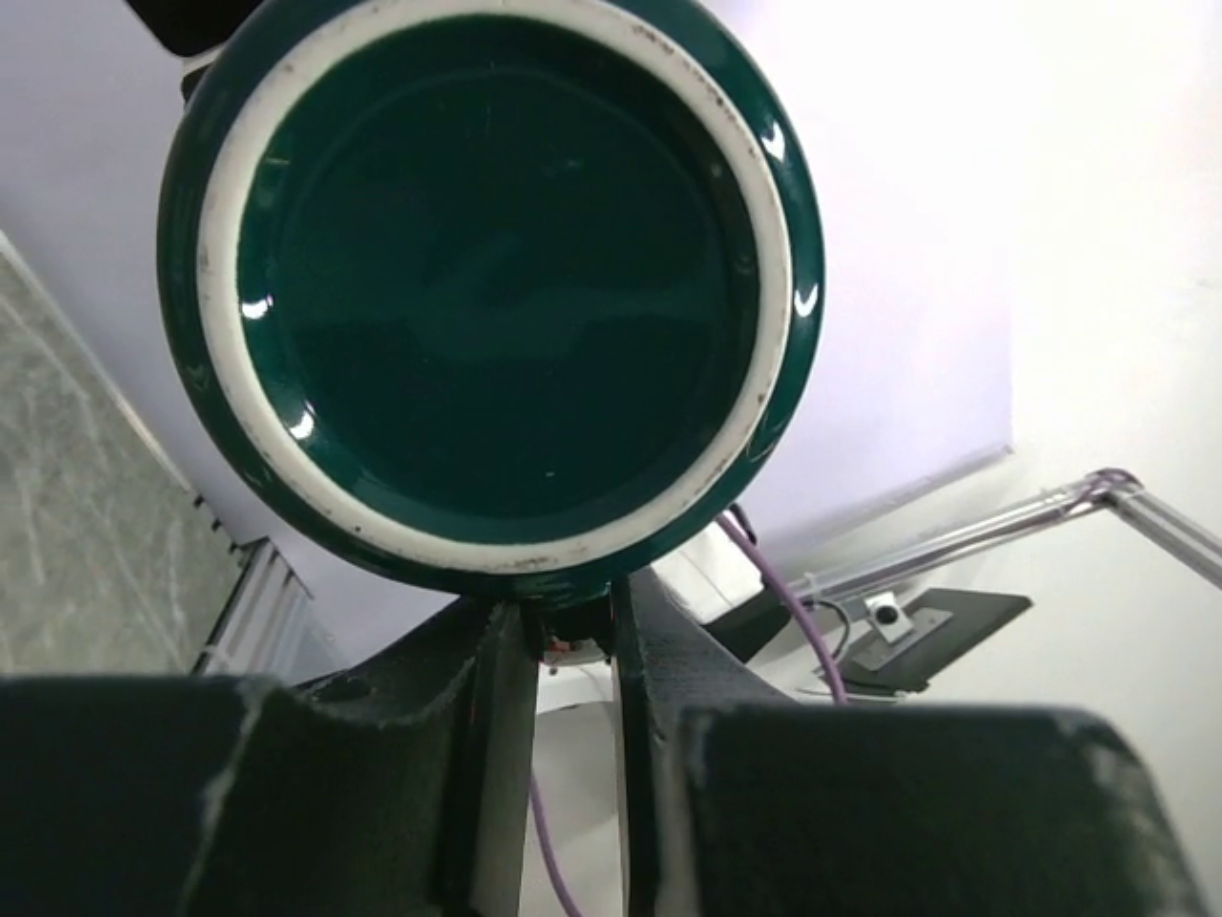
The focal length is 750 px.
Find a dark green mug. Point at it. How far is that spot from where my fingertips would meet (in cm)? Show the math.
Where the fingertips would meet: at (578, 552), depth ≈ 14.9 cm
Dark green mug: at (489, 249), depth ≈ 10.2 cm
Ahead = object depth - fingertip depth = 10.2 - 14.9 = -4.7 cm
Right of the fingertips ≈ -1.0 cm
Down from the fingertips ≈ -4.7 cm
Distance = √(ahead² + right² + down²) = √((-4.7)² + (-1.0)² + (-4.7)²) = 6.7 cm
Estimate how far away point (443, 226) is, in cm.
10.1
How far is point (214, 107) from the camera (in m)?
0.091
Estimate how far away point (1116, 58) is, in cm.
74.5
